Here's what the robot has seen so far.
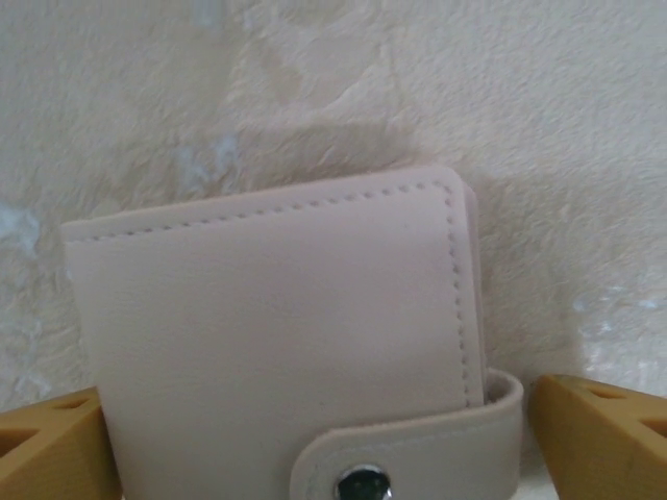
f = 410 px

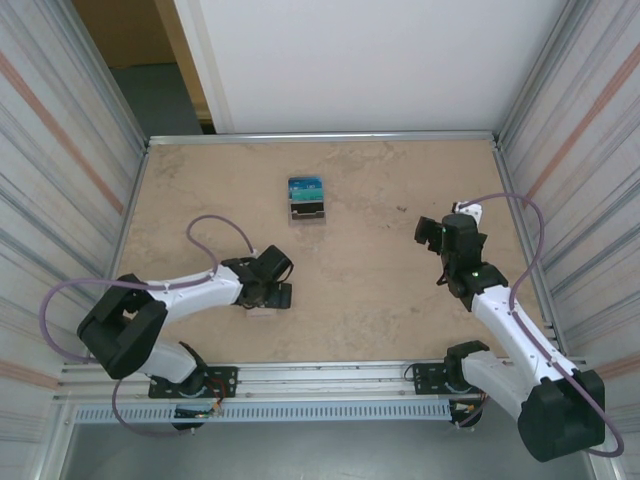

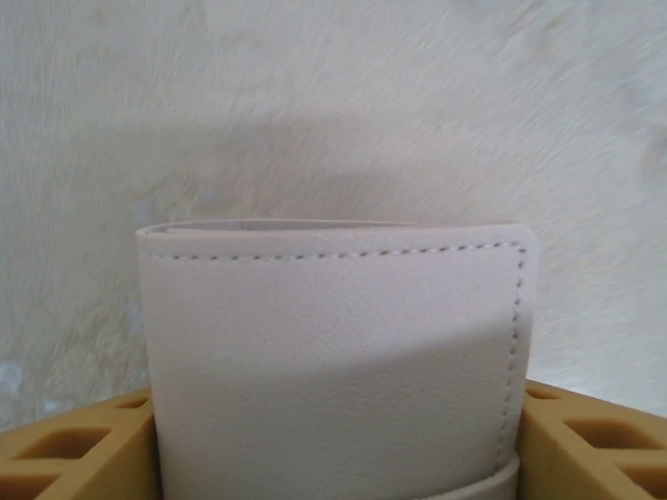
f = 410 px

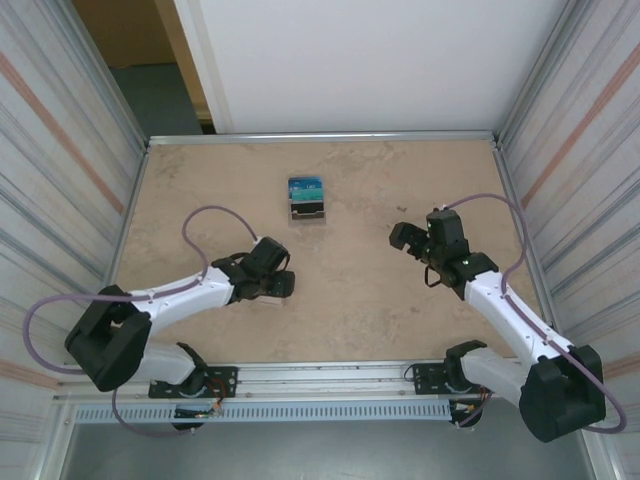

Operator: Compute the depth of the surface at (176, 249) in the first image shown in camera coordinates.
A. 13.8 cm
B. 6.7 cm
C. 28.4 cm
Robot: B
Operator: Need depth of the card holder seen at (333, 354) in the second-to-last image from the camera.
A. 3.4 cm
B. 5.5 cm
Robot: B
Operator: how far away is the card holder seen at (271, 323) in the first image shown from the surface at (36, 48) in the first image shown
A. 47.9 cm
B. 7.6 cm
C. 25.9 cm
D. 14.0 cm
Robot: B
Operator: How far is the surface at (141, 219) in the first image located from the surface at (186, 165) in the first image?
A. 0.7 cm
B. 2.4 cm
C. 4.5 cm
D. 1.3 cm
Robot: B
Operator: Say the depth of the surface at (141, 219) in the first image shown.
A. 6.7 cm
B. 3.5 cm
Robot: A
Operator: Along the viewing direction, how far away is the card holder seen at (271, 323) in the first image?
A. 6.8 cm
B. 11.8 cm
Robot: A
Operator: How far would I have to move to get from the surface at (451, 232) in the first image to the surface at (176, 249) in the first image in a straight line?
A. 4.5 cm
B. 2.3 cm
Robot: A
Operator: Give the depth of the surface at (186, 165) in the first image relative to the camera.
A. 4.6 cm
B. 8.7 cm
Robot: B
